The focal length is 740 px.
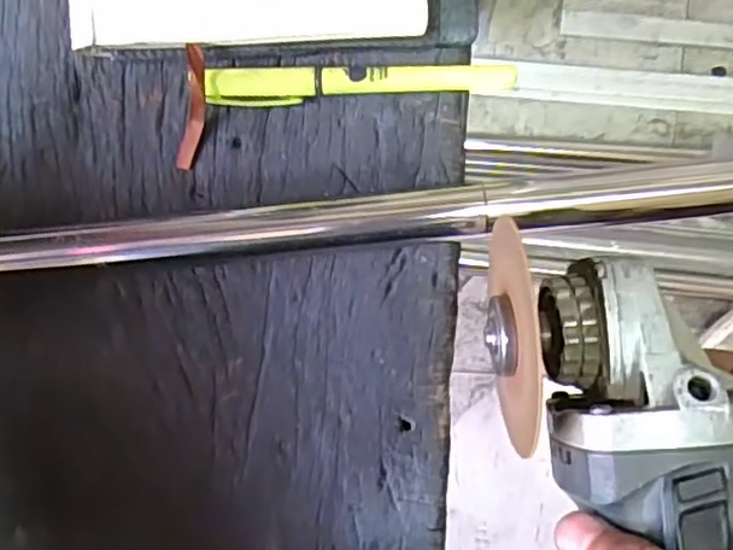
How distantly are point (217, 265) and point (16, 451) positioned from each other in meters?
0.130

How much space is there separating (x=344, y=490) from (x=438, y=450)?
0.048 meters

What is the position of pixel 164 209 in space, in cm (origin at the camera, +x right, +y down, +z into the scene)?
(-9.1, -3.0, 33.3)

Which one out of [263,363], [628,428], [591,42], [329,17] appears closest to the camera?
[628,428]

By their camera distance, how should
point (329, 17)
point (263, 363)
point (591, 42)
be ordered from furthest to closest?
point (591, 42) → point (263, 363) → point (329, 17)

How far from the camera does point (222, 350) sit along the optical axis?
33.9 centimetres

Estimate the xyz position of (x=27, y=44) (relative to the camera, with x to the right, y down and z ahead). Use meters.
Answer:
(-0.150, -0.102, 0.325)

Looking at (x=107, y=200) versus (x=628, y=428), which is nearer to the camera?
(x=628, y=428)

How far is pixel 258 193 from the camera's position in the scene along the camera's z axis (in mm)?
332

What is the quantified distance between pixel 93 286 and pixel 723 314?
61.9cm

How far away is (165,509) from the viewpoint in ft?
1.146

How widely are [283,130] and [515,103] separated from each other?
1.421 feet

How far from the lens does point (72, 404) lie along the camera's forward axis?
344 mm

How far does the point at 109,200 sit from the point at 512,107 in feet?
1.560

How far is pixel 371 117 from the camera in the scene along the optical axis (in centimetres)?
32.8

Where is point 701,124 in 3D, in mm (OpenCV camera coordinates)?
(323, -145, 710)

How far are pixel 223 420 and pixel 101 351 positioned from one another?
0.064 meters

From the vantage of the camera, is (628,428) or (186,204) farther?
(186,204)

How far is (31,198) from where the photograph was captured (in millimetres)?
333

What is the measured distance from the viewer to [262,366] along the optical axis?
1.117ft

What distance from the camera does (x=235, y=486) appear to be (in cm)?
34.6

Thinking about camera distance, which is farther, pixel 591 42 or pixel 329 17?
pixel 591 42

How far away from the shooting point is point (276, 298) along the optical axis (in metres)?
0.336
